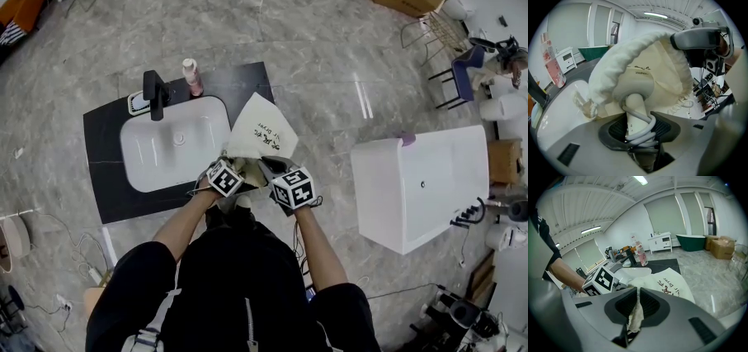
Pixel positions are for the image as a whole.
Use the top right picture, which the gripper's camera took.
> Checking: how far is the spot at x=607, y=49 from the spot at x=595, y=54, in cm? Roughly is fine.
58 cm.
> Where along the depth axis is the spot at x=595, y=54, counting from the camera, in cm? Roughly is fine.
134 cm.
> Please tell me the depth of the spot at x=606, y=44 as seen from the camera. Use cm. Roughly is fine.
193 cm.
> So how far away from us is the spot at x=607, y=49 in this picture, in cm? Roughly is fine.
168 cm.
